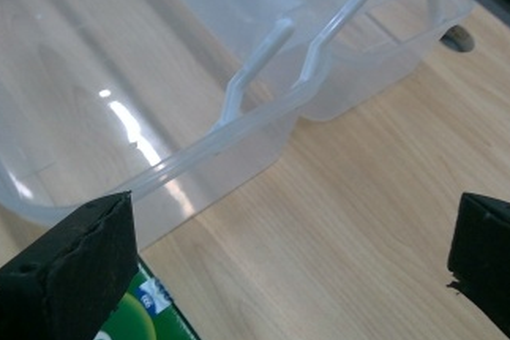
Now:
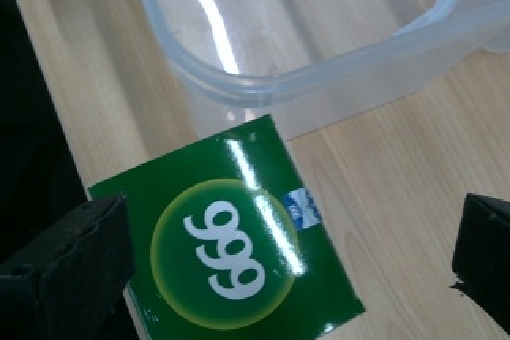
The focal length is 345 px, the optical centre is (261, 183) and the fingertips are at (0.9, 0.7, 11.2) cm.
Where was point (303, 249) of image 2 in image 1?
[158, 332]
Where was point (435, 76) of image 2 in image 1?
[284, 148]
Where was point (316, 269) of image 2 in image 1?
out of view
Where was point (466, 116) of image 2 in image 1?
[318, 173]
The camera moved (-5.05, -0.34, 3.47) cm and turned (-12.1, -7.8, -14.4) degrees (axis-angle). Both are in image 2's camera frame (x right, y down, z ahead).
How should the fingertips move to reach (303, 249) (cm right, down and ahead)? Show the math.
Same point in image 1: (158, 332)
Lens distortion: small
Corrected for the turn = (158, 332) rotated by (12.1, 7.8, 14.4) degrees = (190, 227)
Shift in x = 190 - 303 = -113 px
Pixels from centre = 190 - 261 = -71 px
Depth = (focal length * move right - pixels from centre * move ahead) / shift = (345 * (-5.05) - (-71) * 3.47) / (-113) = (-1742.25 - (-246.37)) / (-113) = -1495.88 / (-113) = 13.2 cm
Right of the camera = (x - centre x) * depth / focal length = (303 - 261) * 13.2 / 345 = 1.6 cm
Down from the camera = (y - centre y) * depth / focal length = (249 - 183) * 13.2 / 345 = 2.5 cm
From the fingertips = (right, down, depth) - fingertips = (1.6, 2.5, 13.2) - (0.9, 0.7, 11.2) = (0.7, 1.8, 2.0) cm
Between the fingers? no
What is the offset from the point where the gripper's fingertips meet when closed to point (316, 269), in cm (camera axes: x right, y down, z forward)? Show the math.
Same point in image 1: out of view, so can't triangulate
Depth by eye ≈ 12.8 cm
Right of the camera = (x - centre x) * depth / focal length = (316 - 261) * 12.8 / 345 = 2.0 cm
Down from the camera = (y - centre y) * depth / focal length = (269 - 183) * 12.8 / 345 = 3.2 cm
From the fingertips = (right, down, depth) - fingertips = (2.0, 3.2, 12.8) - (0.9, 0.7, 11.2) = (1.1, 2.5, 1.6) cm
Between the fingers? no
